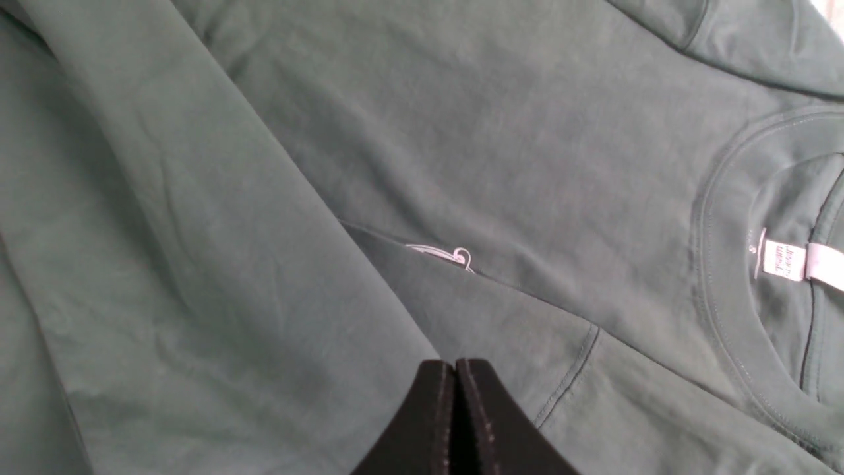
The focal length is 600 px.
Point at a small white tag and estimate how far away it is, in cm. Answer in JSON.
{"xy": [783, 261], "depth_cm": 31.2}
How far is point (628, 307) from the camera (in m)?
0.295
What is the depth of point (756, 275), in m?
0.308
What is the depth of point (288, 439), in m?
0.253
